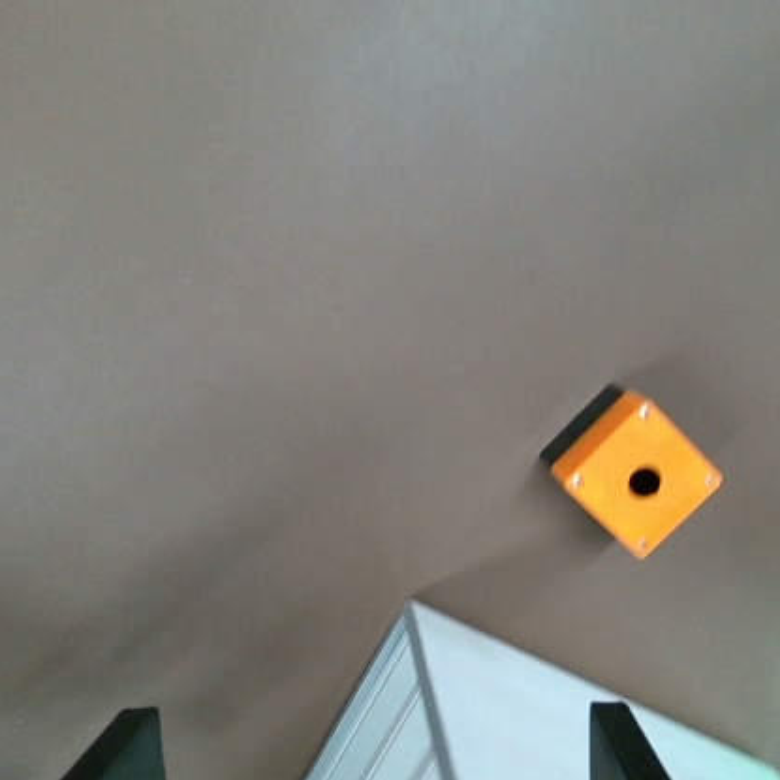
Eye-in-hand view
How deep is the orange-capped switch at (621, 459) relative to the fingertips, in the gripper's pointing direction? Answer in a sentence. The orange-capped switch at (621, 459) lies ahead of the gripper tips, along the gripper axis, by 11.4 inches.
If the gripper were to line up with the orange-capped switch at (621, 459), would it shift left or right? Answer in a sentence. The orange-capped switch at (621, 459) lies to the gripper's right.
